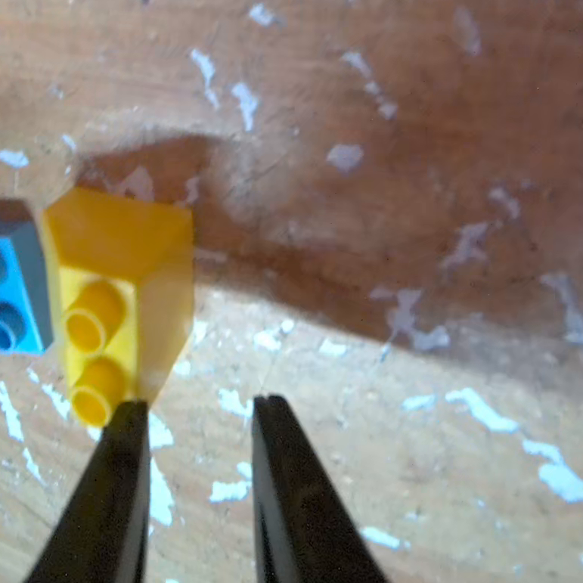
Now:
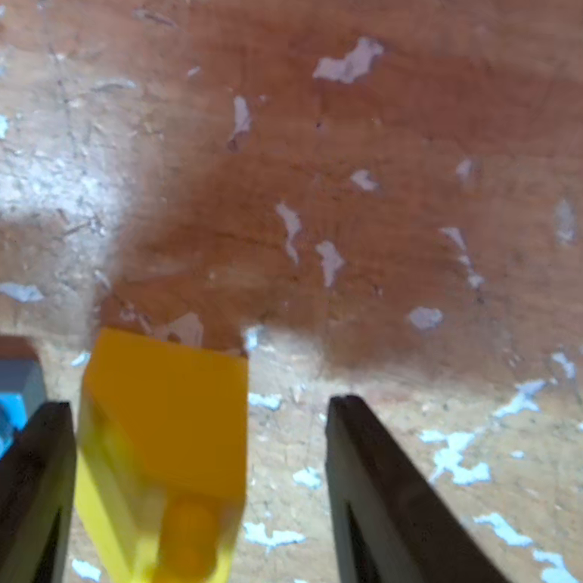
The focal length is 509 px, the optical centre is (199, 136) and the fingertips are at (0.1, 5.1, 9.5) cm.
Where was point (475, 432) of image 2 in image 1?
[424, 288]
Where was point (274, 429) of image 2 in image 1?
[227, 286]
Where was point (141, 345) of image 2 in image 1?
[98, 199]
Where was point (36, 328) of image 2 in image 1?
[28, 191]
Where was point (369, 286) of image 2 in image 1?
[285, 127]
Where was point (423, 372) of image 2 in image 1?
[356, 218]
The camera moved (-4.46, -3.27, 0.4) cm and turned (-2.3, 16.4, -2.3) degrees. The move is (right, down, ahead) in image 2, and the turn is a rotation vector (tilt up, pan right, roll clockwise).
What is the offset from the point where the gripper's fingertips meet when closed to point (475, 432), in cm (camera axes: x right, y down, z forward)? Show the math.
Match in image 1: (424, 288)
Lens distortion: small
Corrected for the turn = (424, 288) rotated by (2.3, -16.4, 2.3) degrees = (259, 261)
Parallax in x = 259 - 475 = -216 px
Pixels from centre = 259 - 199 = 60 px
Depth = (focal length × move right - pixels from centre × move ahead) / parallax = (509 × (-4.46) - 60 × 0.4) / (-216) = (-2270.14 - 24) / (-216) = -2294.14 / (-216) = 10.6 cm
Right of the camera ≈ 5.8 cm
Down from the camera ≈ 5.8 cm
Offset = (right, down, depth) - fingertips = (5.8, 5.8, 10.6) - (0.1, 5.1, 9.5) = (5.7, 0.7, 1.1) cm
Would the fingertips close on that exact spot? no
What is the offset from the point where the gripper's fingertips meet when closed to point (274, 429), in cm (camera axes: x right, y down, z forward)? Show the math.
Match in image 1: (227, 286)
Lens distortion: small
Corrected for the turn = (227, 286) rotated by (2.3, -16.4, 2.3) degrees = (74, 266)
Parallax in x = 74 - 274 = -200 px
Pixels from centre = 74 - 199 = -125 px
Depth = (focal length × move right - pixels from centre × move ahead) / parallax = (509 × (-4.46) - (-125) × 0.4) / (-200) = (-2270.14 - (-50)) / (-200) = -2220.14 / (-200) = 11.1 cm
Right of the camera ≈ 1.6 cm
Down from the camera ≈ 6.0 cm
Offset = (right, down, depth) - fingertips = (1.6, 6.0, 11.1) - (0.1, 5.1, 9.5) = (1.5, 0.9, 1.6) cm
Would the fingertips close on that exact spot? maybe
